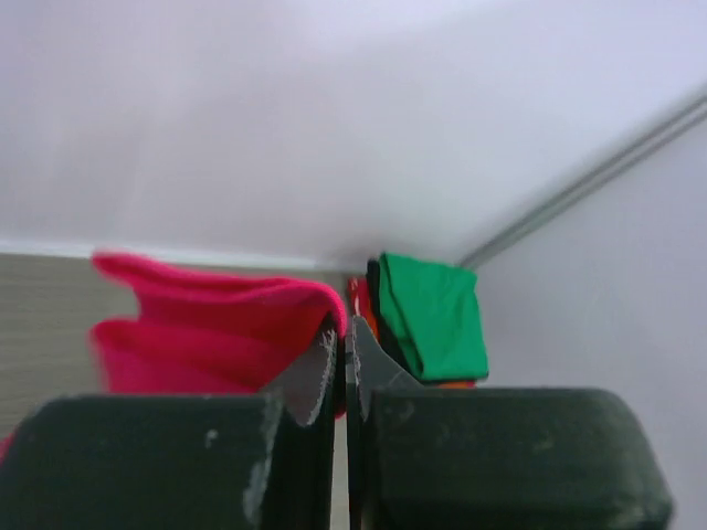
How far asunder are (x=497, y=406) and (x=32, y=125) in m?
0.53

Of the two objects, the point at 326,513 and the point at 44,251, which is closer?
the point at 326,513

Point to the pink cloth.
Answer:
(210, 331)

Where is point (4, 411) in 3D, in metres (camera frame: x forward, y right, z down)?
(0.477, -0.389, 0.160)

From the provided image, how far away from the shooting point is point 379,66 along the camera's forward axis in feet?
1.51

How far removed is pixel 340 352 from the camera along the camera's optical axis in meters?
0.11

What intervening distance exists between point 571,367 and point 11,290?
87.8cm

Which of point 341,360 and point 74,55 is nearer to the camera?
point 341,360

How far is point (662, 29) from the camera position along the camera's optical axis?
50.3 centimetres

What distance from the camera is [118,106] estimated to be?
1.395 ft

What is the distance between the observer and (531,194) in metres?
0.80

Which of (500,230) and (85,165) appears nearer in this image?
(85,165)

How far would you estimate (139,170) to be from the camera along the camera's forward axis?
50.6 centimetres

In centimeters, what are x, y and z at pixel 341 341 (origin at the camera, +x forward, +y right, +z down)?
(11.4, -0.3, 1.9)

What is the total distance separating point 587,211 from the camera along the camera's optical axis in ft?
2.56

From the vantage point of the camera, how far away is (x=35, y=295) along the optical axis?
54.9 centimetres

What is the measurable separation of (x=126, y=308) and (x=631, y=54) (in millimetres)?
735

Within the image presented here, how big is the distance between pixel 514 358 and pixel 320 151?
597 millimetres
